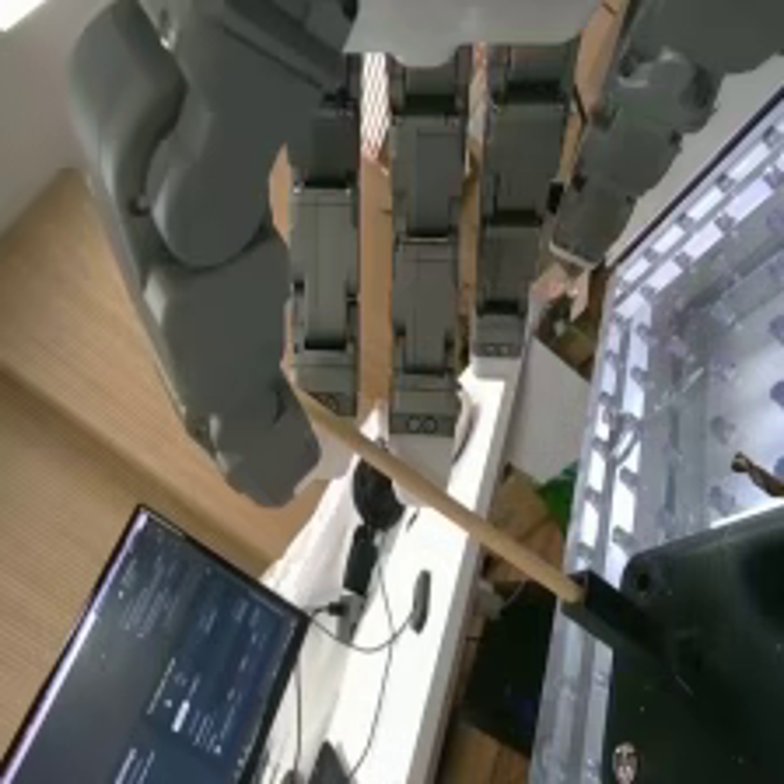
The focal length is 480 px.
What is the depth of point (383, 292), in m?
3.30
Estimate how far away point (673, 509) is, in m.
0.20
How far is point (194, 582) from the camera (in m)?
0.78
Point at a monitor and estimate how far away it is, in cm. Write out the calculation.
Pixel: (176, 666)
Edges: (66, 641), (261, 744)
Size in the image = sqrt((261 - 66)**2 + (744 - 641)**2) = 221 px
Real size ~ 32.1 cm
Distance from the camera = focal length * real size / size in the image = 480 * 32.1 / 221 = 69.7 cm
